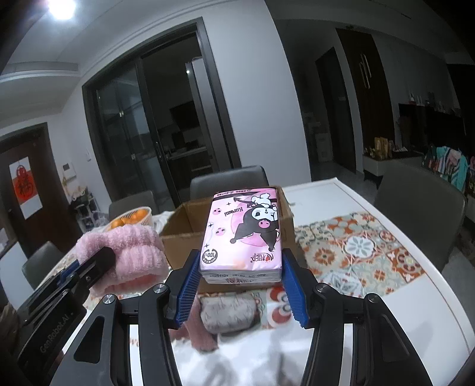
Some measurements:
**Question:** Is the small pink packet's width under 2.6 cm? Reply YES or NO.
**Answer:** NO

**Question:** If I'm looking through this camera, how far away is the small pink packet?
**Answer:** approximately 11 cm

**Question:** For the pale grey pouch and the brown cardboard box, which is farther from the camera?
**Answer:** the brown cardboard box

